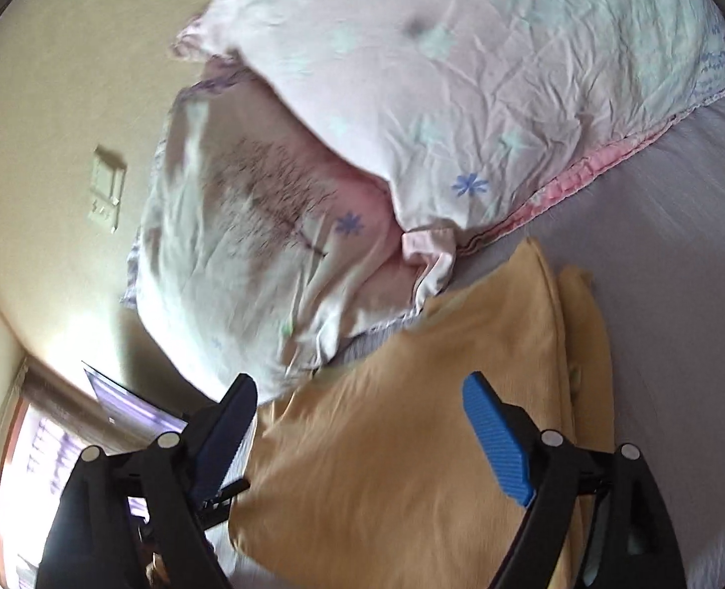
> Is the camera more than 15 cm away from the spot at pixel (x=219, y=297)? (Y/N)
Y
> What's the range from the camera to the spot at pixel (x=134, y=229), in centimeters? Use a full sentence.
The spot at pixel (x=134, y=229) sits 47.8 cm from the camera.
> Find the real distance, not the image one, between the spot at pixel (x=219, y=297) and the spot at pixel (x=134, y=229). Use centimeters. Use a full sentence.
The direct distance between the spot at pixel (x=219, y=297) and the spot at pixel (x=134, y=229) works out to 34.4 cm.
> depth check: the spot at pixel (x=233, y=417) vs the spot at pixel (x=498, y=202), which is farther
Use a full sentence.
Between the spot at pixel (x=233, y=417) and the spot at pixel (x=498, y=202), the one lying at greater depth is the spot at pixel (x=498, y=202).
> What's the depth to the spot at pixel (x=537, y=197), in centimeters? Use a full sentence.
The camera sees the spot at pixel (x=537, y=197) at a depth of 19.7 cm.
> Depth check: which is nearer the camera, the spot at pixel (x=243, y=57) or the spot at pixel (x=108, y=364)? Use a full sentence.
In the depth comparison of the spot at pixel (x=243, y=57) and the spot at pixel (x=108, y=364), the closer one is the spot at pixel (x=243, y=57).
